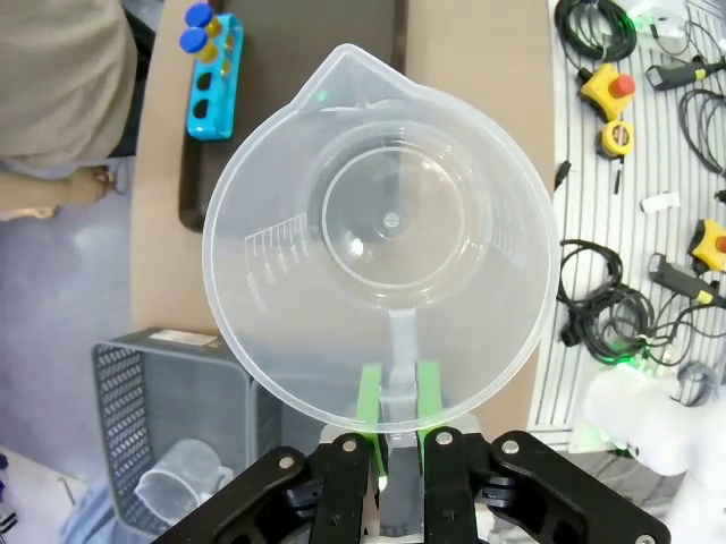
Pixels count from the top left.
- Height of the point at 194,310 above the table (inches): 0.0
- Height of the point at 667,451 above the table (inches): 4.6
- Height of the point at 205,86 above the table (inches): 2.0
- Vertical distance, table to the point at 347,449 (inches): 17.1
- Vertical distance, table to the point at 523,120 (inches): 0.0
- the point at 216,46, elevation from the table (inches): 2.7
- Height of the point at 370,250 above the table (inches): 13.3
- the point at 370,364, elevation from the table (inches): 15.6
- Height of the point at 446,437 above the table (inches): 17.0
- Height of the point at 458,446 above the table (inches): 17.2
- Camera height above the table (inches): 21.1
